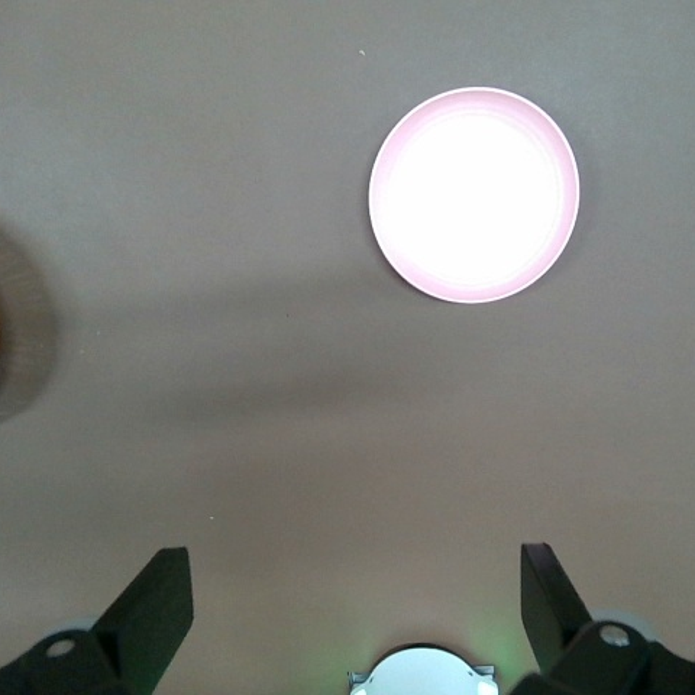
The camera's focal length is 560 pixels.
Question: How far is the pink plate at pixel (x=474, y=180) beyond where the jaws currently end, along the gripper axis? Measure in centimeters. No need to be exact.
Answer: 39

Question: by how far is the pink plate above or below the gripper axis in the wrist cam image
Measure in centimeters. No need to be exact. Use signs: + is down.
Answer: -18

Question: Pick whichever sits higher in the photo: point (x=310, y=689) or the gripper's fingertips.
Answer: the gripper's fingertips

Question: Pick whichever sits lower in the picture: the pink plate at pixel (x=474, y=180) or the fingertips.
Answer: the fingertips

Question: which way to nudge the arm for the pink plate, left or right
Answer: right

